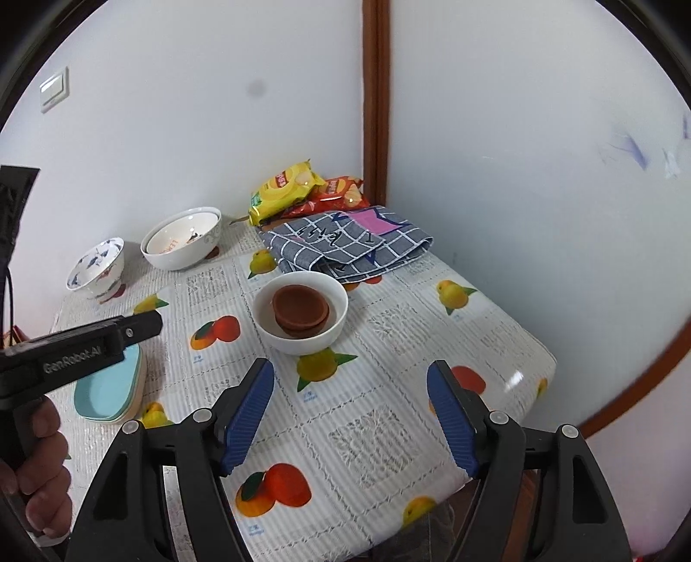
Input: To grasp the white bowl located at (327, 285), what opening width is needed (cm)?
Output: 12.0 cm
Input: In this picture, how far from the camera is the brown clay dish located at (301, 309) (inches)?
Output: 13.3 in
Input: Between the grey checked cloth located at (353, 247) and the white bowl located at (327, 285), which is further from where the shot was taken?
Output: the grey checked cloth
